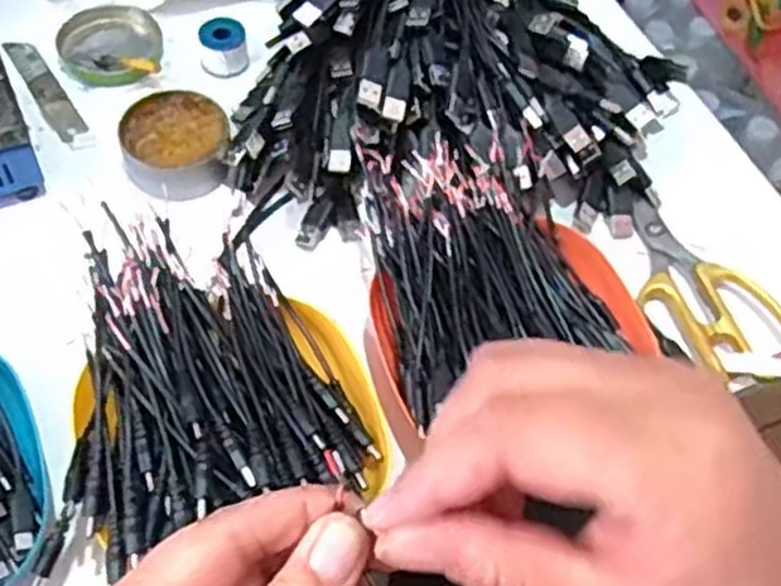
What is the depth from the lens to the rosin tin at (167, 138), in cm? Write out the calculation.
Opposite edges: (118, 138), (230, 138)
Actual size parallel to the image plane: about 6.7 cm
Apparent size = 230 - 118 = 112 px
Focal length: about 900 px
Depth = focal length * actual size / apparent size = 900 * 6.7 / 112 = 53.8 cm
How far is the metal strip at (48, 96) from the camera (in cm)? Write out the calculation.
Opposite edges: (12, 42), (82, 148)
Actual size parallel to the image plane: about 8.0 cm
Apparent size = sqrt((82 - 12)^2 + (148 - 42)^2) = 127 px
Depth = focal length * actual size / apparent size = 900 * 8.0 / 127 = 56.7 cm
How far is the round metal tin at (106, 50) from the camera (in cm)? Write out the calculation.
Opposite edges: (56, 47), (163, 47)
Actual size parallel to the image plane: about 7.1 cm
Apparent size = 163 - 56 = 107 px
Depth = focal length * actual size / apparent size = 900 * 7.1 / 107 = 59.7 cm
